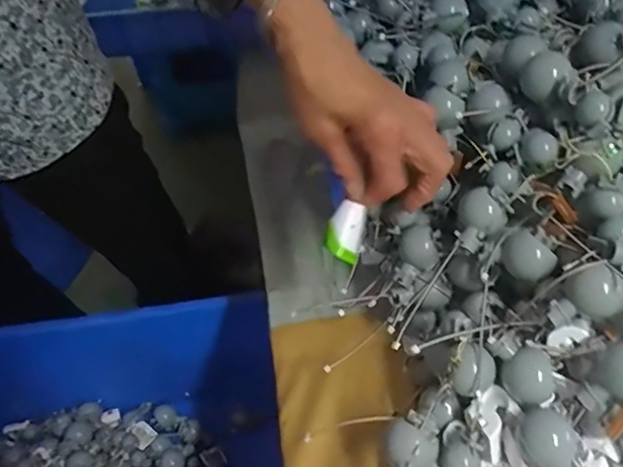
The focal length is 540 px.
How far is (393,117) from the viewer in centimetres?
35.6

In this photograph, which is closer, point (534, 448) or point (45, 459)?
point (534, 448)

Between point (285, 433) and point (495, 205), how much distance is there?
248 millimetres

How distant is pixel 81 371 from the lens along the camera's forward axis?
86.6 centimetres

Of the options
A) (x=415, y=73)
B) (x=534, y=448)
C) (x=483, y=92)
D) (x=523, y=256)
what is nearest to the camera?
(x=534, y=448)

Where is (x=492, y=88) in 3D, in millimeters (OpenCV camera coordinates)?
(146, -117, 427)

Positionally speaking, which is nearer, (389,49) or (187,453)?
(389,49)

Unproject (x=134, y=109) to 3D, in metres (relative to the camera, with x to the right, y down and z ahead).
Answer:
(-0.625, -0.440, 1.958)

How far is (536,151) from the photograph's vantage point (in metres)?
0.381

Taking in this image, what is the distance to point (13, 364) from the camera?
0.837 m

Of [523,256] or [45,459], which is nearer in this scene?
[523,256]

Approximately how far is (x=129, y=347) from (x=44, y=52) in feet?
1.396

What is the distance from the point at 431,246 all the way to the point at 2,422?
82.3cm

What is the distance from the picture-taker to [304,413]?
45.1 cm

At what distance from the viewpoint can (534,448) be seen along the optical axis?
1.083 feet

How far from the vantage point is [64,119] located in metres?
0.753

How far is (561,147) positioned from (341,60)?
170mm

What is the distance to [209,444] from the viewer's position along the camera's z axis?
819 mm

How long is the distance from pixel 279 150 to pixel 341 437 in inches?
14.35

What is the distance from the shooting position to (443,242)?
432 millimetres

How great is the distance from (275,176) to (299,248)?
0.101 meters

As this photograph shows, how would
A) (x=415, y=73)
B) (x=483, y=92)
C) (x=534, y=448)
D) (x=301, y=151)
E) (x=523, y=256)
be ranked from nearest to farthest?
(x=534, y=448) < (x=523, y=256) < (x=483, y=92) < (x=415, y=73) < (x=301, y=151)

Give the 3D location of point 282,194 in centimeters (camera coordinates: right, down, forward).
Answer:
(-3.2, -4.5, 62.4)
